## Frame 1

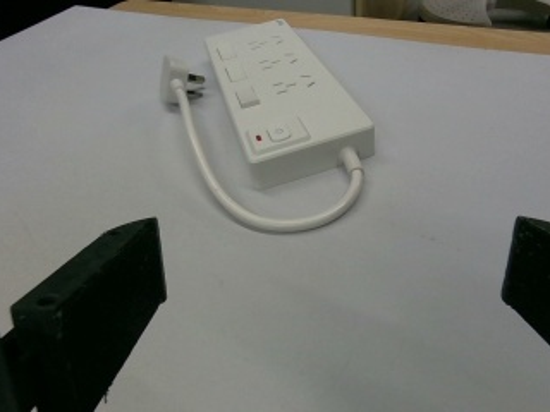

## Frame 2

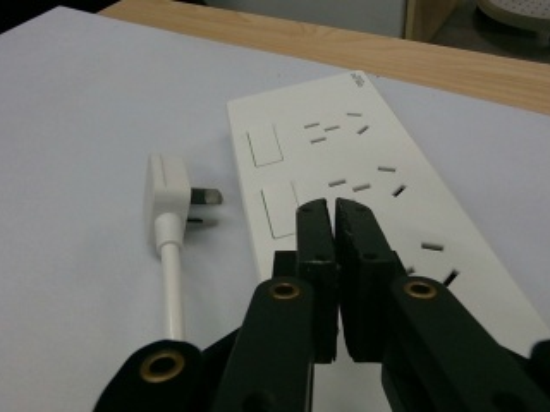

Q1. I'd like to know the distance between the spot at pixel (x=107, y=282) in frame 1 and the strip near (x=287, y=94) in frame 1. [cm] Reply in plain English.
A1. distance from the spot at pixel (x=107, y=282) in frame 1 to the strip near (x=287, y=94) in frame 1 is roughly 23.3 centimetres

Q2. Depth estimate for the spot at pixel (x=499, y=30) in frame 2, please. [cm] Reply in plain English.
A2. The camera is separated from the spot at pixel (x=499, y=30) in frame 2 by 144.7 centimetres.

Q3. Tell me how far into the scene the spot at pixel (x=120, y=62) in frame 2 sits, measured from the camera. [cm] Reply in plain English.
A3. The photo places the spot at pixel (x=120, y=62) in frame 2 at a depth of 33.4 centimetres.

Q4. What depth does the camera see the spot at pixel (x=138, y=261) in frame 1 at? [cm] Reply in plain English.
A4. Relative to the camera, the spot at pixel (x=138, y=261) in frame 1 sits at a depth of 8.3 centimetres.

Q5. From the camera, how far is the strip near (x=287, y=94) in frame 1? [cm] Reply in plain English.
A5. The estimated depth of the strip near (x=287, y=94) in frame 1 from the camera is 28.0 centimetres.

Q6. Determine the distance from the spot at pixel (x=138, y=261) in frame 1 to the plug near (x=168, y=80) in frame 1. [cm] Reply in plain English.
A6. The plug near (x=168, y=80) in frame 1 lies at a distance from the spot at pixel (x=138, y=261) in frame 1 of about 27.3 centimetres.

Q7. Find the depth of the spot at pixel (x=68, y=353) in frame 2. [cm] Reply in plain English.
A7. Seen from the camera, the spot at pixel (x=68, y=353) in frame 2 lies at a depth of 16.1 centimetres.

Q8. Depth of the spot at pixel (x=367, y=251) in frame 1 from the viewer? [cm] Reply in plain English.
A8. The spot at pixel (x=367, y=251) in frame 1 appears at a camera distance of 20.2 centimetres.

